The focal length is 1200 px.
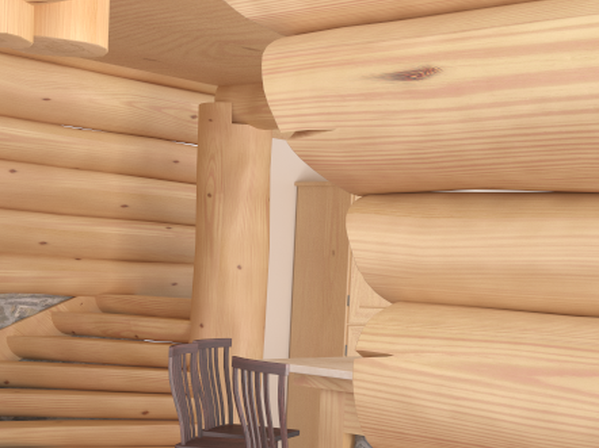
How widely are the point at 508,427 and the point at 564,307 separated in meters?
0.36

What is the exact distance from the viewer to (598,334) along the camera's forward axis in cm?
295

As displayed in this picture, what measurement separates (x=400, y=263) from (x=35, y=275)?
6.19m

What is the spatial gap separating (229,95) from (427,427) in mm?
5844

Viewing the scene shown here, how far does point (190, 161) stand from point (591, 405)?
764 centimetres

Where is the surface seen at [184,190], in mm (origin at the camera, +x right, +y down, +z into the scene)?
(-957, -280, 10241)

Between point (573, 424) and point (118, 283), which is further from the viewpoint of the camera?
point (118, 283)

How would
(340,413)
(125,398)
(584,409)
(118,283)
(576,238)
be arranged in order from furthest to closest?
1. (118,283)
2. (125,398)
3. (340,413)
4. (576,238)
5. (584,409)

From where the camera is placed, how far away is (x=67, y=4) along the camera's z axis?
5.23 m

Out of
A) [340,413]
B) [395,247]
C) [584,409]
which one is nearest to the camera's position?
[584,409]

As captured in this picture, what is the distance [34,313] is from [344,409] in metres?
4.28

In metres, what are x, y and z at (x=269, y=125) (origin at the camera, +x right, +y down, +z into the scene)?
(-0.21, -0.71, 8.72)

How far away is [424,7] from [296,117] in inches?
19.4

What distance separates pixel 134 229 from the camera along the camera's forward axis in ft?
32.4

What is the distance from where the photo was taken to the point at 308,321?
9321 millimetres

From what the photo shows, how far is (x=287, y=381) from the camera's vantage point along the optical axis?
945 cm

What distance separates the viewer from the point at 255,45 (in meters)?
7.27

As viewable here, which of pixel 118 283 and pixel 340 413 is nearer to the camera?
pixel 340 413

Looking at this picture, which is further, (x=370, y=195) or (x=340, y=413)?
(x=340, y=413)

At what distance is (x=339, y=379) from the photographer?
566cm

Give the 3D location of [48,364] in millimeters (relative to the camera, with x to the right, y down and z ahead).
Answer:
(-1835, 1036, 8902)

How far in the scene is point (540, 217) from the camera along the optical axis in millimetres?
3186

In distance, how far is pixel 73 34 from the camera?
5.25 meters
